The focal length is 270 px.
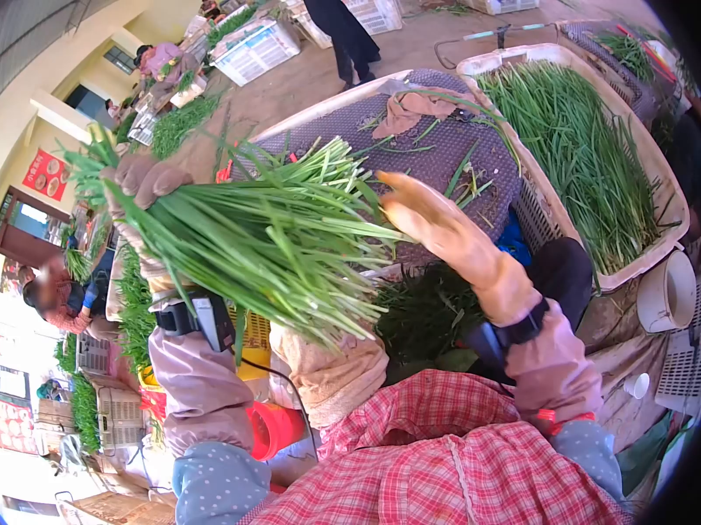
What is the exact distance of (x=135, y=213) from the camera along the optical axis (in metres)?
0.171

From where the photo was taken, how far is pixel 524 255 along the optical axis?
0.693m

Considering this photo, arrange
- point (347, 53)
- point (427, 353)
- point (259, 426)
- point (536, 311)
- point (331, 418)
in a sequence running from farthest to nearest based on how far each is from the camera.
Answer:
point (347, 53) → point (259, 426) → point (427, 353) → point (331, 418) → point (536, 311)

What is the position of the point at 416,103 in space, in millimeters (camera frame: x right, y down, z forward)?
(158, -352, 515)

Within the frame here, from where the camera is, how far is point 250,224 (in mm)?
222

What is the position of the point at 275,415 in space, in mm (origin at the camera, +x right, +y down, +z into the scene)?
(-214, 462, 696)

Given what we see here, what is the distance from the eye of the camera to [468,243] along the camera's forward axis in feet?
0.794

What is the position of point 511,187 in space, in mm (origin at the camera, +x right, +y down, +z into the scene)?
(303, -135, 423)

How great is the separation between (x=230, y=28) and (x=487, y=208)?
2491 mm

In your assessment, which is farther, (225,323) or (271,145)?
(271,145)

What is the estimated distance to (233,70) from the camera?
1.516 m

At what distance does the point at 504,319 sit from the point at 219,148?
178.2 cm

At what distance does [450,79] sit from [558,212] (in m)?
0.417

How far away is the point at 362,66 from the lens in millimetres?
1049

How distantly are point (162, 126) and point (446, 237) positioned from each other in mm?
2664

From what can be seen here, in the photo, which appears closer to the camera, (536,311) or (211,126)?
(536,311)

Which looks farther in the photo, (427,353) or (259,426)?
(259,426)

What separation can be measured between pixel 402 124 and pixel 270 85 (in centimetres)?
149.0

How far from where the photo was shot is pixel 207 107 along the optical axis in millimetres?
1809

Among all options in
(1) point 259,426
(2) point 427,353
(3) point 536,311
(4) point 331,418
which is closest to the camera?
(3) point 536,311

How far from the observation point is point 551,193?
39.5cm

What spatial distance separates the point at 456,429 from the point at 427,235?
25.7 centimetres

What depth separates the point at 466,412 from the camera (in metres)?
0.293
